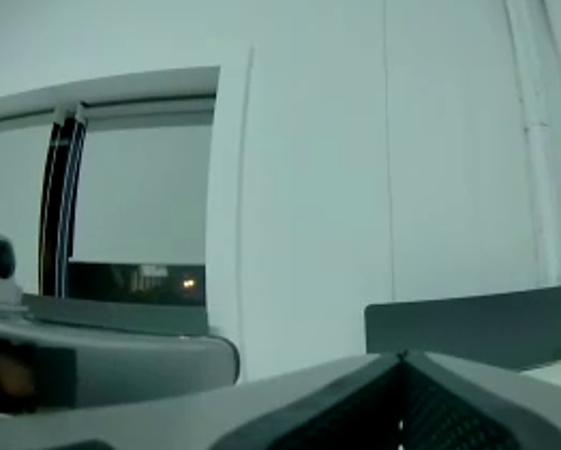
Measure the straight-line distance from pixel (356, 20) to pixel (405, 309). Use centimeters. about 100.2 cm
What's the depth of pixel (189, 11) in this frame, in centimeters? about 115.7 cm
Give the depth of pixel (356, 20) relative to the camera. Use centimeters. about 103.1 cm
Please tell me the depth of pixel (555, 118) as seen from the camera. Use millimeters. about 849 mm
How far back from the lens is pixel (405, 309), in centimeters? about 81.2 cm
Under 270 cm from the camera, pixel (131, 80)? yep
